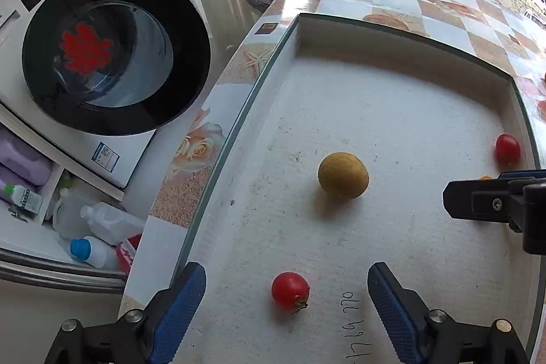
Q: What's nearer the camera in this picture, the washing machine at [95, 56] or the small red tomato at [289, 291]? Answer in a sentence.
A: When the washing machine at [95, 56] and the small red tomato at [289, 291] are compared by distance to the camera, the closer is the small red tomato.
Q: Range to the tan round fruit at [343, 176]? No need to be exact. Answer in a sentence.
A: Seen from the camera, the tan round fruit at [343, 176] lies at a depth of 13 cm.
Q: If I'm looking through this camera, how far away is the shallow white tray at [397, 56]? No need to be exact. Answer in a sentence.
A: Looking through the camera, the shallow white tray at [397, 56] is about 18 cm away.
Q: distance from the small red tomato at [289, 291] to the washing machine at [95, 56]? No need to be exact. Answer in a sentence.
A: The actual distance between the small red tomato at [289, 291] and the washing machine at [95, 56] is close to 56 cm.
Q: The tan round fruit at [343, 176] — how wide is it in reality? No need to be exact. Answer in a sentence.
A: In reality, the tan round fruit at [343, 176] is 3 cm wide.
